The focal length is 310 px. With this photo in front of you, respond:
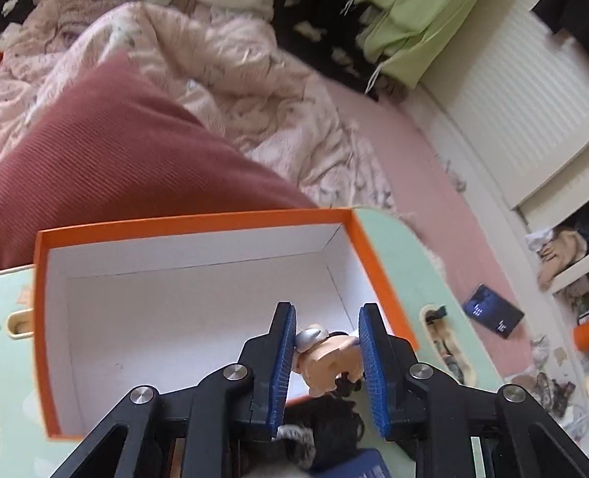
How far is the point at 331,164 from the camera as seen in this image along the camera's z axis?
61.9 centimetres

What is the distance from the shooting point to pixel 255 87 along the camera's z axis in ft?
1.911

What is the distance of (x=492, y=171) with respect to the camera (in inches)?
29.46

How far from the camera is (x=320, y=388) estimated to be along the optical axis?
0.348ft

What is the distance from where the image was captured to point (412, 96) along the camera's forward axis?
3.146ft

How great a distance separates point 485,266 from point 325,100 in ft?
1.880

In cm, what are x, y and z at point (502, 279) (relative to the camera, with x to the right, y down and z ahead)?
(53.2, 10.8, 66.7)

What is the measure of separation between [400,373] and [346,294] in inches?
6.98

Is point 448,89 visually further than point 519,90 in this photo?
Yes

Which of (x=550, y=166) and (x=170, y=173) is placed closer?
(x=170, y=173)

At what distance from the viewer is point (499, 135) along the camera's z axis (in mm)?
707

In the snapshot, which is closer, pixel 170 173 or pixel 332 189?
pixel 170 173

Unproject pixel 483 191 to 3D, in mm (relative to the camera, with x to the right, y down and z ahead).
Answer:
(542, -137, 775)

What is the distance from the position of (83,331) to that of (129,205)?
106 millimetres

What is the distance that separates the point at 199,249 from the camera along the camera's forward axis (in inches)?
8.72

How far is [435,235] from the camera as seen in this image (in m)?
0.661

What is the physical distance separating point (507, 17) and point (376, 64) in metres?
0.462

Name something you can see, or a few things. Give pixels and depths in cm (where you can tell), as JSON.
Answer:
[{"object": "orange box", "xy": [42, 330]}, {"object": "small orange-haired figurine", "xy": [326, 357], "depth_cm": 10.3}]
